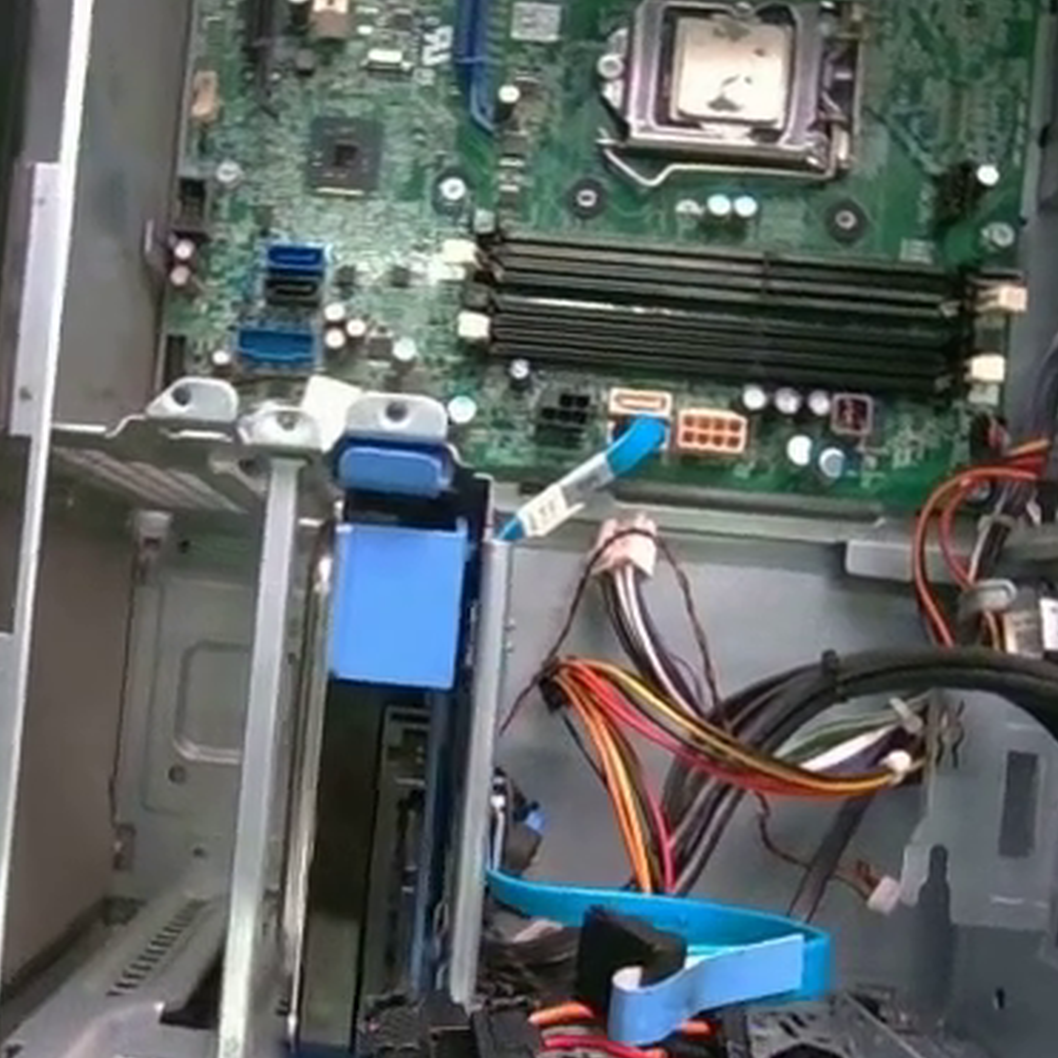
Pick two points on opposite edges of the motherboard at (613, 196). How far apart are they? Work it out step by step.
True span ≈ 24.8 cm
Opposite edges: (183, 172), (1020, 220)
Span in the image = √((1020 − 183)² + (220 − 172)²) = 838 px
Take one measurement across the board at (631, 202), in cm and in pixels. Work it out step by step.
True span ≈ 24.5 cm
Opposite edges: (189, 202), (1019, 202)
Span in the image = 1019 − 189 = 830 px
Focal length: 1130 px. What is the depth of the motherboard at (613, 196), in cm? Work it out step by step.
Distance from the camera = focal length × true span ÷ span in the image = 1130 × 24.8 ÷ 838 = 33.4 cm
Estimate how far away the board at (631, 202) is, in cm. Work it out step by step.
Distance from the camera = focal length × true span ÷ span in the image = 1130 × 24.5 ÷ 830 = 33.4 cm
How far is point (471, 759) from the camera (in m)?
0.200
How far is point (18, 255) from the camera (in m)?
0.182
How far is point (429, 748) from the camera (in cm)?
19.6
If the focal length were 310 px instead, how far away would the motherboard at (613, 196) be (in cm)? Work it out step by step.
Distance from the camera = focal length × true span ÷ span in the image = 310 × 24.8 ÷ 838 = 9.2 cm
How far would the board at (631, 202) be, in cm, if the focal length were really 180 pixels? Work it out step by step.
Distance from the camera = focal length × true span ÷ span in the image = 180 × 24.5 ÷ 830 = 5.3 cm
